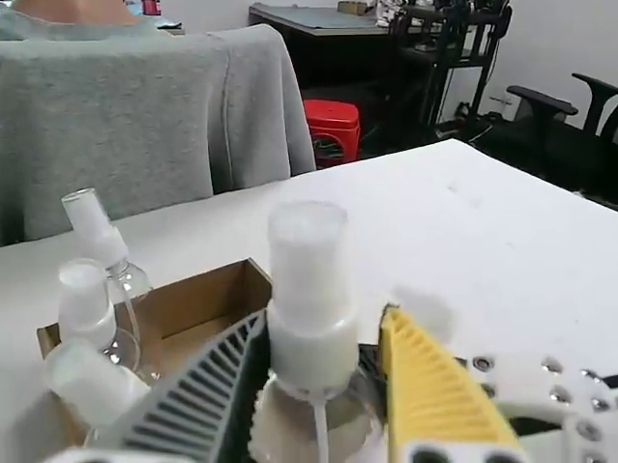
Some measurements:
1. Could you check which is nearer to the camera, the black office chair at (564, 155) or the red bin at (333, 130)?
black office chair
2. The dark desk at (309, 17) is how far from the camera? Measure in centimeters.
185.0
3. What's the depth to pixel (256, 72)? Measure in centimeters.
48.9
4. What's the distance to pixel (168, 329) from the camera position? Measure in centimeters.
33.4
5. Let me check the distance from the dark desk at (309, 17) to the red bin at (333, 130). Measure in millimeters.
565
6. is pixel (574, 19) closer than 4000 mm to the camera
Yes
